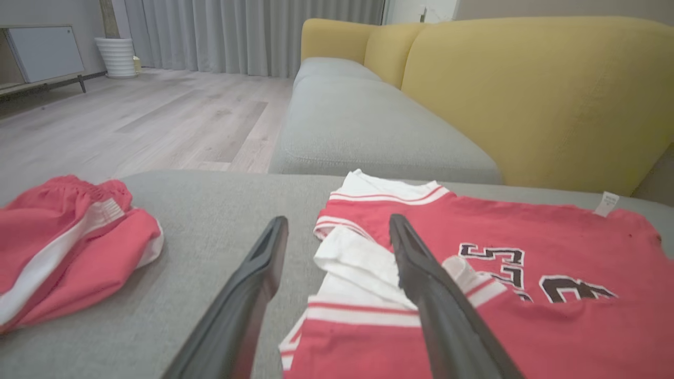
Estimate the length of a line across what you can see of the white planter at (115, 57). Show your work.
Physical size ≈ 28.2 cm
Edge pixels: (103, 59), (133, 55)
Apparent size = √((133 - 103)² + (59 - 55)²) = 30 px
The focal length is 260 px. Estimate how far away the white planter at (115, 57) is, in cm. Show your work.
Depth = focal length · physical size / apparent size = 260 · 28.2 / 30 = 244.4 cm
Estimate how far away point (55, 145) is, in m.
1.194
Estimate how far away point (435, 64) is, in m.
1.094
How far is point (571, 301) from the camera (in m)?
0.221
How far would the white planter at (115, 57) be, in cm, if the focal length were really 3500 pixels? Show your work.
Depth = focal length · physical size / apparent size = 3500 · 28.2 / 30 = 3290.0 cm
